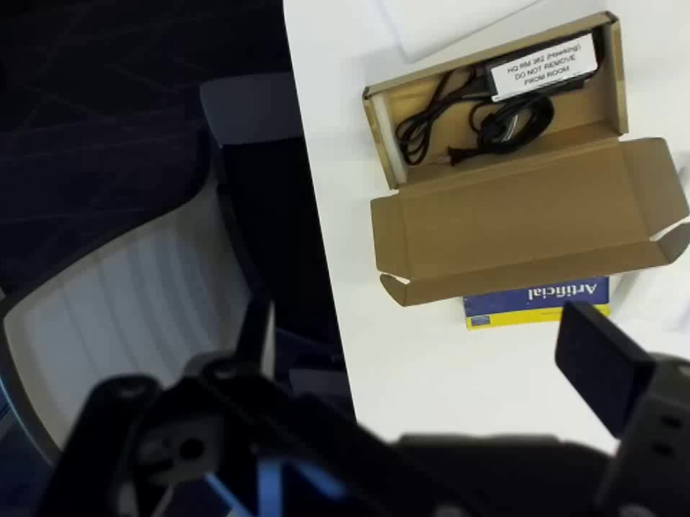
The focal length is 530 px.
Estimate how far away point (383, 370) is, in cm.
89.3
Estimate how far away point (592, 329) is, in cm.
13.8
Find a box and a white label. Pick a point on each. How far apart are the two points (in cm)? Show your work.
Box: at (555, 212), depth ≈ 56.1 cm
White label: at (561, 62), depth ≈ 54.1 cm
Gap in the image plane ≈ 15.3 cm
Depth gap = 56.1 - 54.1 = 2.0 cm
Straight-line distance = √(gap in the image plane² + depth gap²) = √(15.3² + 2.0²) = 15.4 cm
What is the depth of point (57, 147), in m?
1.658
